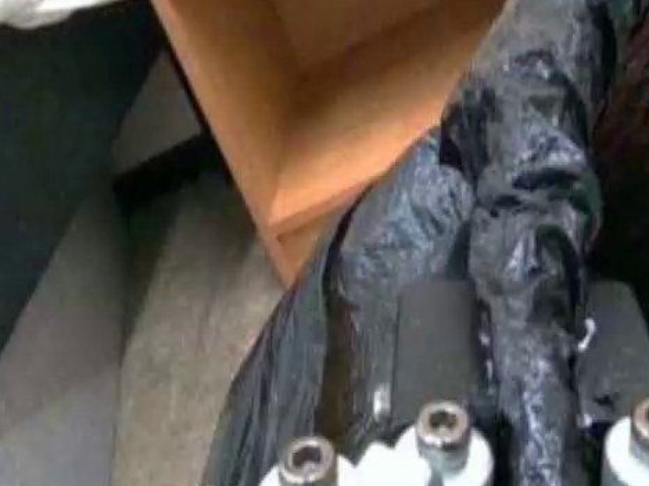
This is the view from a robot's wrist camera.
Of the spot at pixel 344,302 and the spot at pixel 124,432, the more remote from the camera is the spot at pixel 124,432.
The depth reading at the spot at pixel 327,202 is 715 millimeters.
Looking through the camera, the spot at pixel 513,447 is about 92 millimeters away.
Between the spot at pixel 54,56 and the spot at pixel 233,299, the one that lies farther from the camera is the spot at pixel 233,299.
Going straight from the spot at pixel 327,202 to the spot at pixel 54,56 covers 263 millimeters.
